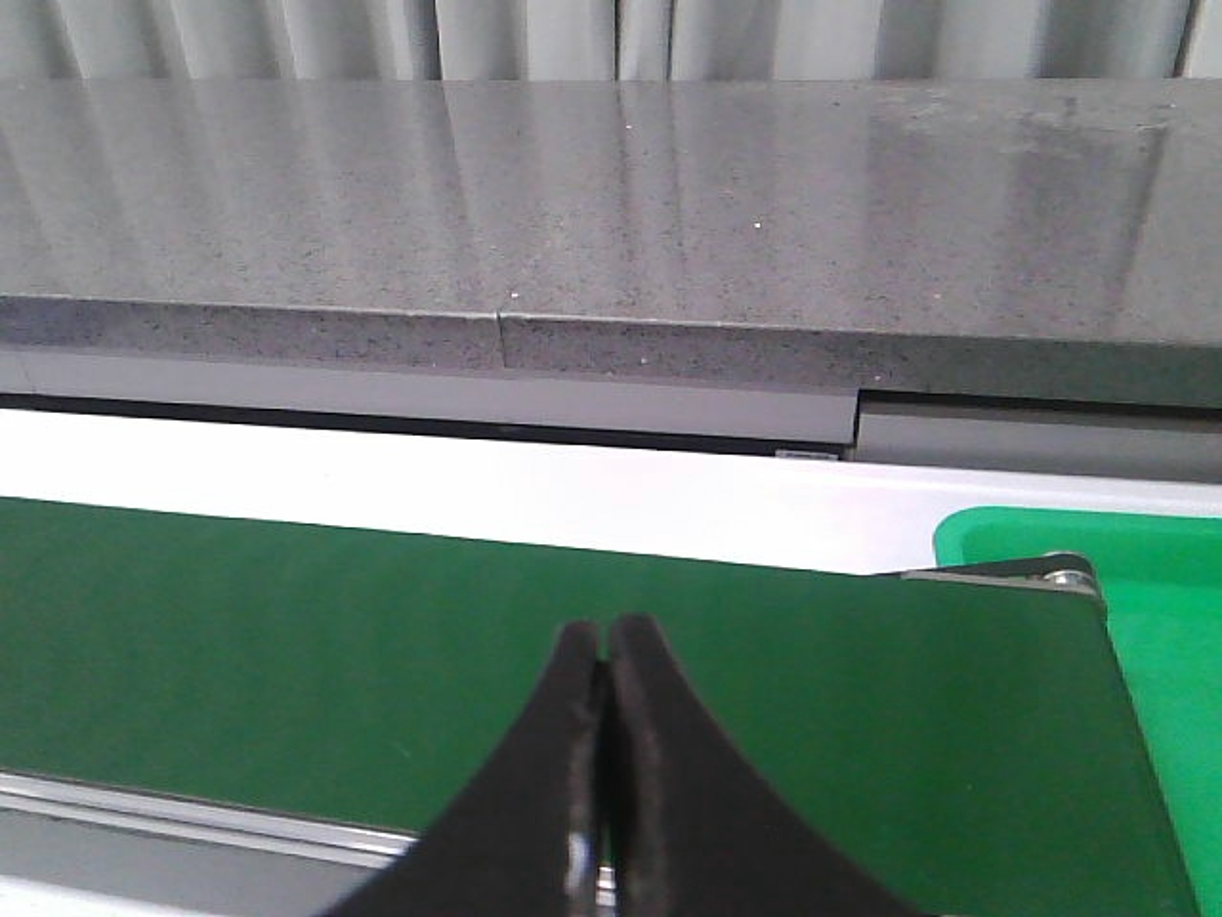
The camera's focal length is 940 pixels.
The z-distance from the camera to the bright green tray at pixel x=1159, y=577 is 0.486 meters.
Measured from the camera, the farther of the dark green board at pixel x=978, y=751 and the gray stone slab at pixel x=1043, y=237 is the gray stone slab.
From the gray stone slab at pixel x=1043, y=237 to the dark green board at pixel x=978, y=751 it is 0.444 meters.
